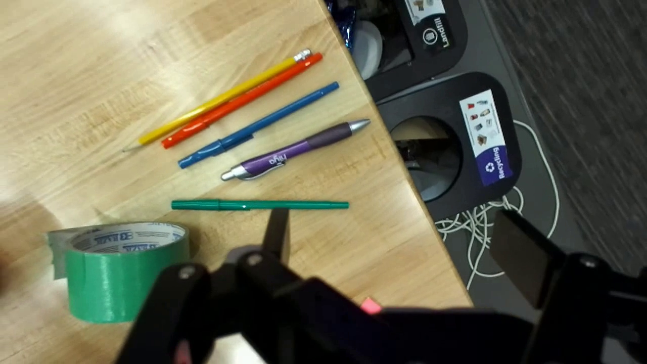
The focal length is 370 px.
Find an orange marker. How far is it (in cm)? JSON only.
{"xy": [242, 99], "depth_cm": 30.7}
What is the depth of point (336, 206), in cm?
33.5
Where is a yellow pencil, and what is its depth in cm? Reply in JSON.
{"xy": [218, 102], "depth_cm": 30.5}
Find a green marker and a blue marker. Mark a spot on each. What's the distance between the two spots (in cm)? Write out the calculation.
Green marker: at (304, 205), depth ≈ 33.1 cm
Blue marker: at (267, 120), depth ≈ 31.3 cm
Gap across the image ≈ 7.9 cm
Depth gap = 33.1 - 31.3 = 1.8 cm
Straight-line distance = sqrt(gap across the image^2 + depth gap^2) = sqrt(7.9^2 + 1.8^2) = 8.1 cm
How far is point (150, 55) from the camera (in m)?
0.30
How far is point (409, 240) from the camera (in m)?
0.36
